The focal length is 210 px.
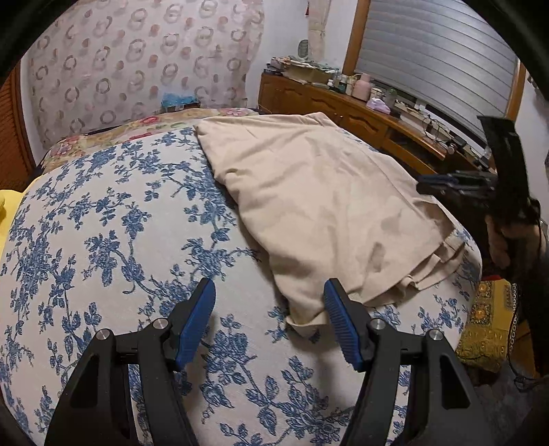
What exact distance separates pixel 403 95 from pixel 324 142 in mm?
1649

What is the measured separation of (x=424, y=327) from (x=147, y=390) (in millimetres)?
202

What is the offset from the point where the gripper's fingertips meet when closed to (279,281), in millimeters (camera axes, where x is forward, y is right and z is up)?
(7, 8, 2)

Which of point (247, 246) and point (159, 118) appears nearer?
point (247, 246)

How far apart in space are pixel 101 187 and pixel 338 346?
0.927 ft

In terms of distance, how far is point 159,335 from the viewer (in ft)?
0.218

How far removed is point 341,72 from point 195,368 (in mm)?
2188

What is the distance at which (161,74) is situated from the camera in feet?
4.238

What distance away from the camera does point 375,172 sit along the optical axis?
0.237m

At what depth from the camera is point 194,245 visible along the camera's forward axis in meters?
0.161

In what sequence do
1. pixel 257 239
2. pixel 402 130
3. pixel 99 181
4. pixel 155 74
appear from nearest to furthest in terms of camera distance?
1. pixel 257 239
2. pixel 99 181
3. pixel 402 130
4. pixel 155 74

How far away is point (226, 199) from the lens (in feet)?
0.670

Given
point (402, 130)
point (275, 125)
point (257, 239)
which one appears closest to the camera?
point (257, 239)

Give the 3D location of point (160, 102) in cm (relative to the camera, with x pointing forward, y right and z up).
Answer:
(146.7, -97.0, 116.1)

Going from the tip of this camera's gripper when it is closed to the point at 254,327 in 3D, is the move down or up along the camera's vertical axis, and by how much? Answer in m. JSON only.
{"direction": "down", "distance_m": 0.026}

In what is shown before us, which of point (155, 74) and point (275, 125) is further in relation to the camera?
point (155, 74)

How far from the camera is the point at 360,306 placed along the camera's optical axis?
0.088 meters

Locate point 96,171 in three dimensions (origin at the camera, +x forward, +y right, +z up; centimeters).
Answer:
(20.7, -23.1, 8.0)

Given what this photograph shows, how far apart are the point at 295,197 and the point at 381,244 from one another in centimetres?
8.4

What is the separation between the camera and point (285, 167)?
0.700 feet

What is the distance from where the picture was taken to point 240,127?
0.995 ft

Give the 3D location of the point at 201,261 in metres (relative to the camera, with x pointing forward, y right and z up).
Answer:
(0.152, -0.050, -0.023)

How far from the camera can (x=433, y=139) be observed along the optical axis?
1004 millimetres

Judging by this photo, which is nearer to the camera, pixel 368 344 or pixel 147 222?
pixel 368 344

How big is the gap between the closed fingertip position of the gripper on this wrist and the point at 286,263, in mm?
20

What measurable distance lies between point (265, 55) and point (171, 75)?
3.223 ft

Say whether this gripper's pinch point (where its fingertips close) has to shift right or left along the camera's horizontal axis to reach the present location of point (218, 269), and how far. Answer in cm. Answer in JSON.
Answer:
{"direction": "left", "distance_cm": 3.6}
